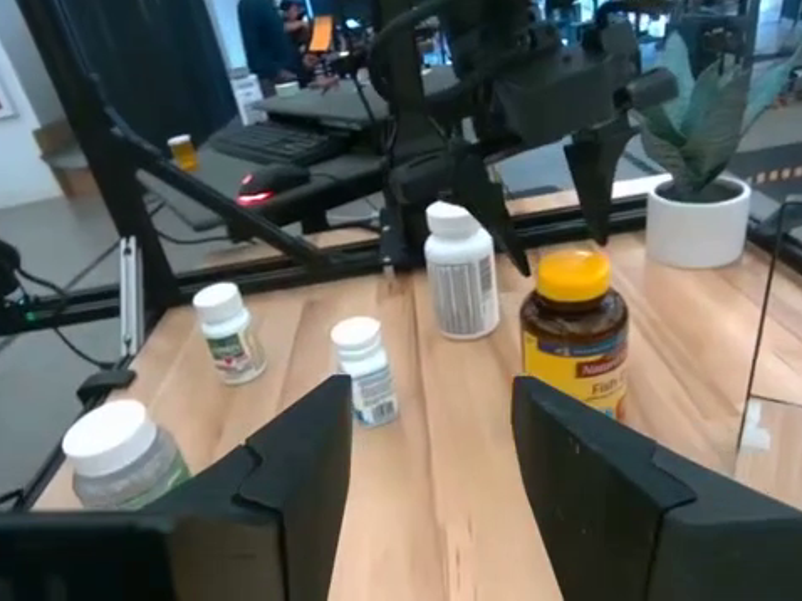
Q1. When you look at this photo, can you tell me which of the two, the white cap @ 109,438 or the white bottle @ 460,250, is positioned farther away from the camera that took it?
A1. It's the white bottle.

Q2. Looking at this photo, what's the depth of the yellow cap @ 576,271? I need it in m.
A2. Its depth is about 0.349 meters.

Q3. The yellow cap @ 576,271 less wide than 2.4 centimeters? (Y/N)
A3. N

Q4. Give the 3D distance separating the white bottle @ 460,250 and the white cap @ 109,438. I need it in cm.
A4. About 31.7 centimeters, straight-line.

